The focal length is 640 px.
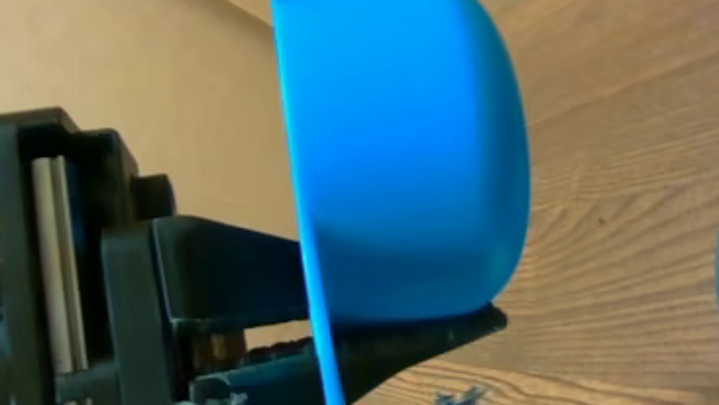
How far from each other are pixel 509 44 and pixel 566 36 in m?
0.09

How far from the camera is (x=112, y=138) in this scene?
0.14 m

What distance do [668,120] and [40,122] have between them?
386mm

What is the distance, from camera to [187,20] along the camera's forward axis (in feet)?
2.65

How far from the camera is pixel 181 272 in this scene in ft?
0.36

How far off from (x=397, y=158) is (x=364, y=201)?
0.01 metres

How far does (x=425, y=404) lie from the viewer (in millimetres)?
518

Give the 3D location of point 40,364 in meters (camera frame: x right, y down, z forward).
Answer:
(-0.053, 0.027, 0.105)

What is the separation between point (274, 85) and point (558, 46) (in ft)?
1.38

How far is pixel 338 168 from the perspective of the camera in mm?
114

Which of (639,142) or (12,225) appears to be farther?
(639,142)

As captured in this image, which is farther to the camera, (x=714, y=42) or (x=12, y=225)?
(x=714, y=42)

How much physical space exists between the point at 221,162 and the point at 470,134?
728 mm

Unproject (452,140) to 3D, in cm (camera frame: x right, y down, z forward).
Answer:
(1.7, -1.1, 11.8)

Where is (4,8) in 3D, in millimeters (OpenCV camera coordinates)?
(-407, -222, 716)

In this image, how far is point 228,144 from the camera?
824mm

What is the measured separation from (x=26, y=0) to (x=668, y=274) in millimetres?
723

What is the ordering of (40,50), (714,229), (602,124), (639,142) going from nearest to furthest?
(714,229), (639,142), (602,124), (40,50)

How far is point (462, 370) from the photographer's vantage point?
493 millimetres

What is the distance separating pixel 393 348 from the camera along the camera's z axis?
5.03 inches

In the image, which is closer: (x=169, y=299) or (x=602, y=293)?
(x=169, y=299)

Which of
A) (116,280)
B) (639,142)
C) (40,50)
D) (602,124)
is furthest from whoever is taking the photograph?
(40,50)

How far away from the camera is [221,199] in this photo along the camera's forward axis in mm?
804
